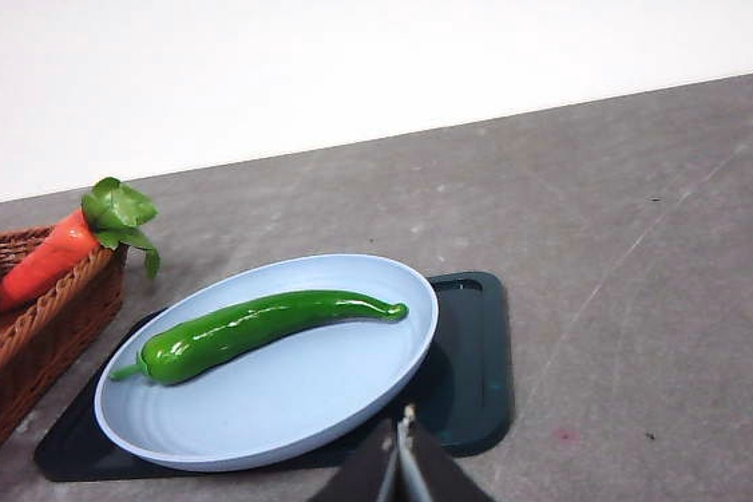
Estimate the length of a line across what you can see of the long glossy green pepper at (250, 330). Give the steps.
Physical size ≈ 15.7 cm
Edge pixels: (112, 371), (370, 296)
Size in pixels = √((370 - 112)² + (371 - 296)²) = 269 px
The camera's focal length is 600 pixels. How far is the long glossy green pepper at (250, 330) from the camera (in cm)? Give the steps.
Distance = focal length × physical size / size in pixels = 600 × 15.7 / 269 = 35.0 cm
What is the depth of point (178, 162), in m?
0.777
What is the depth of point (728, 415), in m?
0.271
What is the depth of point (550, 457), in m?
0.273
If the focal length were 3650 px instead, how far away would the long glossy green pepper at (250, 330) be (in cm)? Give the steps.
Distance = focal length × physical size / size in pixels = 3650 × 15.7 / 269 = 213.0 cm
